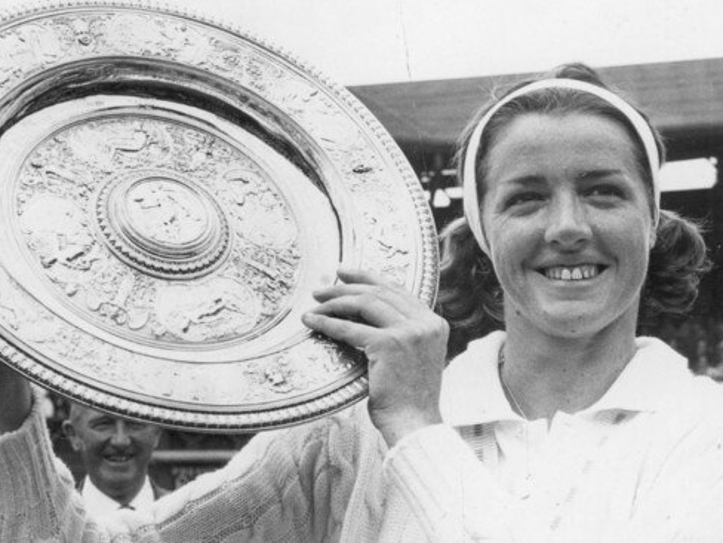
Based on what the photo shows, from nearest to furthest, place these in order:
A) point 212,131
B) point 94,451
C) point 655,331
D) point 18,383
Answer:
point 18,383
point 212,131
point 655,331
point 94,451

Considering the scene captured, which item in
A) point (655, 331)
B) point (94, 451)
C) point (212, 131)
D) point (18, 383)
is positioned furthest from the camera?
point (94, 451)

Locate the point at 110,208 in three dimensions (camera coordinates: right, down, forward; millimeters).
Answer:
(-355, -89, 1758)

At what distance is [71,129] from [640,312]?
98 cm

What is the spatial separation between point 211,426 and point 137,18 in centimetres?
70

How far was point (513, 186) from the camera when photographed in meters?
1.75

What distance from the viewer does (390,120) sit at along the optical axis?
8.54 m

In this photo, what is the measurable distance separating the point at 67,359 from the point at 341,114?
2.21ft

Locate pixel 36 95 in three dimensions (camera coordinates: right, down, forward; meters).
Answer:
(-0.47, -0.25, 1.79)

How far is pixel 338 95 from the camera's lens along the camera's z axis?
78.9 inches

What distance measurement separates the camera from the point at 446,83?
9.01m

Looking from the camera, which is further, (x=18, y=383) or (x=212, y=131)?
(x=212, y=131)

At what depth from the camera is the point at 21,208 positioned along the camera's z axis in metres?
1.70

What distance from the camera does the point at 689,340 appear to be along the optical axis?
44.9 ft

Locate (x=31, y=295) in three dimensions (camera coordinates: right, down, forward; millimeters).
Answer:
(-417, 31, 1571)

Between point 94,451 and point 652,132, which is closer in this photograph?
point 652,132

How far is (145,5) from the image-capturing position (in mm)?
1919

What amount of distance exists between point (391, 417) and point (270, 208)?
1.43ft

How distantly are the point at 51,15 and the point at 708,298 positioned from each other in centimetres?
1284

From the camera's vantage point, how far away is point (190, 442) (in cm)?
1171

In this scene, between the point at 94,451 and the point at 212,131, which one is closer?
the point at 212,131

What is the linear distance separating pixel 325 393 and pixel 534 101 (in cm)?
52

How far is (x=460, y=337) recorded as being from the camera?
2357 millimetres
